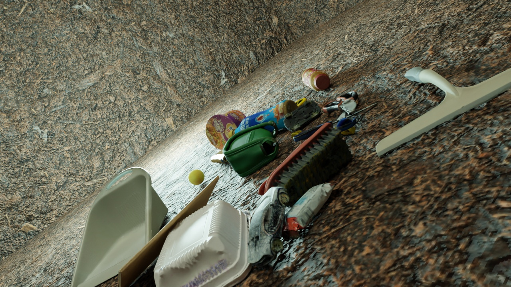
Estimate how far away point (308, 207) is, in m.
0.45
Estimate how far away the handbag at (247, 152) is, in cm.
79.8
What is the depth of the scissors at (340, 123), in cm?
65.0
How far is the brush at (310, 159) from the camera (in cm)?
53.1
